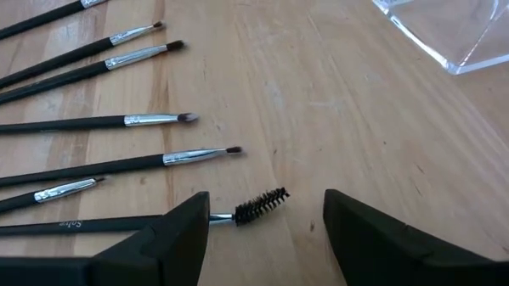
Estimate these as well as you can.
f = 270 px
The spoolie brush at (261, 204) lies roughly 0.004 meters from the fingertips.
